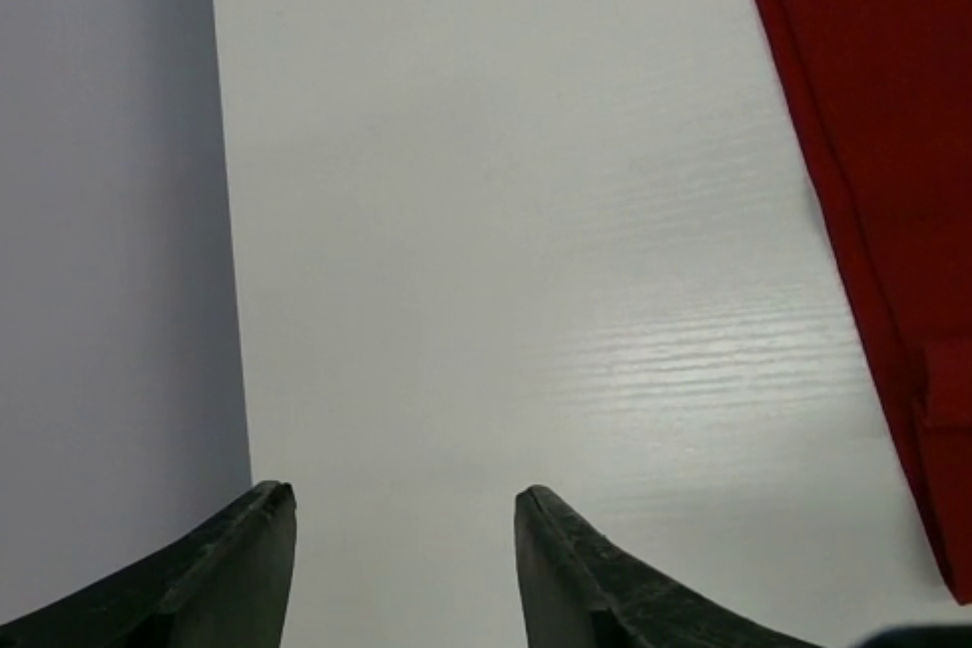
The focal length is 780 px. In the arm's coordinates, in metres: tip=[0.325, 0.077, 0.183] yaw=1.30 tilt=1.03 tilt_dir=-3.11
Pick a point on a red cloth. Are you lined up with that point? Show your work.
Red cloth: pixel (911, 30)
Spot straight below the gripper: (610, 479)
Gap right in the picture ≈ 0.105 m
Gap up in the picture ≈ 0.145 m
Picture right, in the arm's axes = (cos(yaw), sin(yaw)) = (cos(1.30), sin(1.30)) = (0.267, 0.964)
Picture up, in the arm's axes = (-sin(yaw), cos(yaw)) = (-0.964, 0.267)
Move = gap right × picture right + gap up × picture up = 0.105 × (0.267, 0.964) + 0.145 × (-0.964, 0.267) = (-0.112, 0.140) m
New position = tip + move = (0.325, 0.077) + (-0.112, 0.140) = (0.213, 0.217) m
Distance to move = √((-0.112)² + 0.140²) = 0.179 m
Lined up (within 0.02 m)? 0.179 ≥ 0.02, so no
